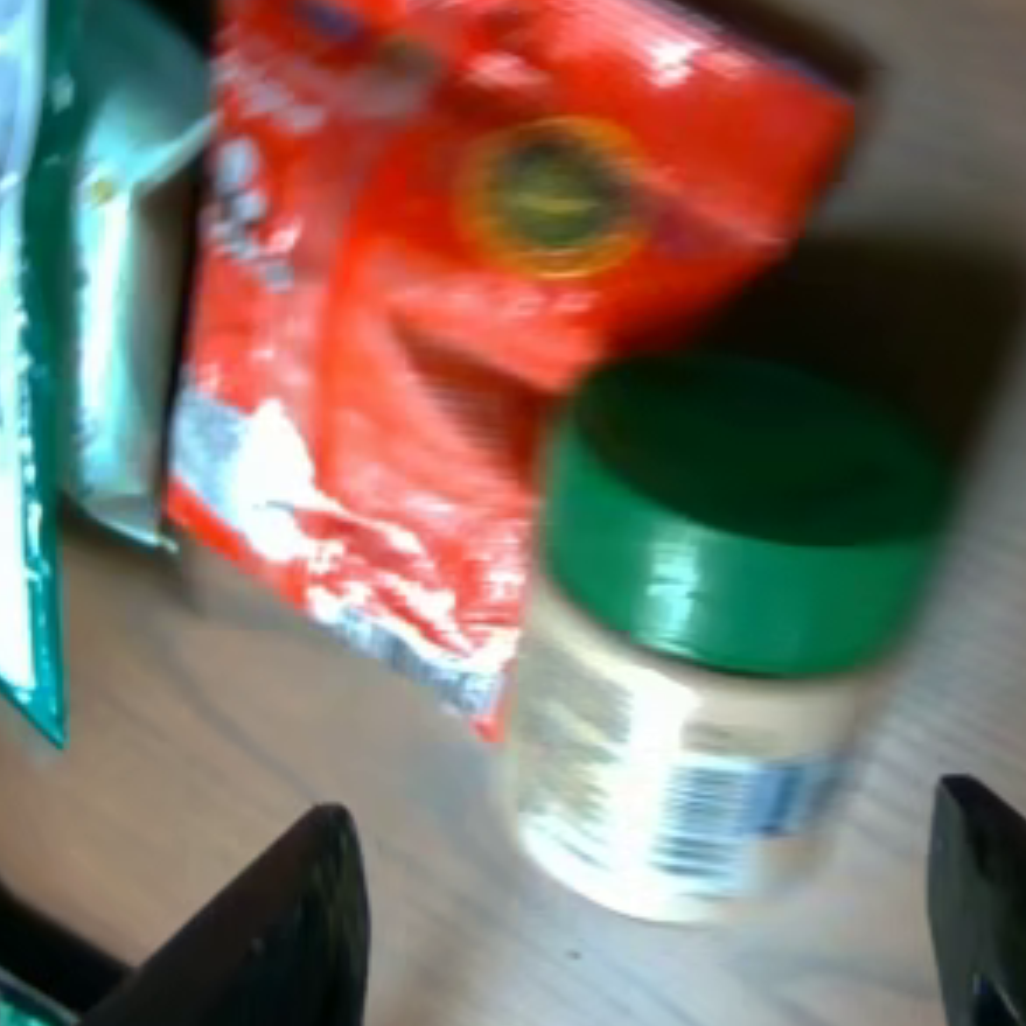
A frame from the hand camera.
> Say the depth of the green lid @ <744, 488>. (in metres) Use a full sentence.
The depth of the green lid @ <744, 488> is 0.175 metres.
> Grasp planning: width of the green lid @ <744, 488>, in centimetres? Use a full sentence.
The green lid @ <744, 488> has a width of 6.1 centimetres.
